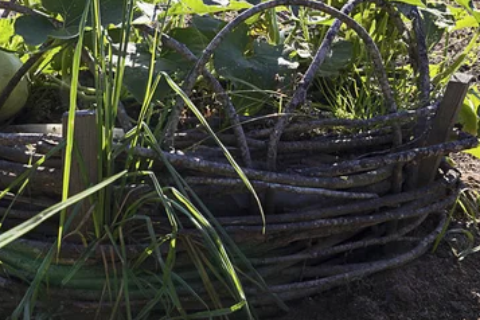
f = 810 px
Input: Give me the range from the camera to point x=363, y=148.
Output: 7.2 feet
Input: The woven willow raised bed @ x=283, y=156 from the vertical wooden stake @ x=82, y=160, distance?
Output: 1.8 feet
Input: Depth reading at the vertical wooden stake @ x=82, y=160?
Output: 6.9 feet
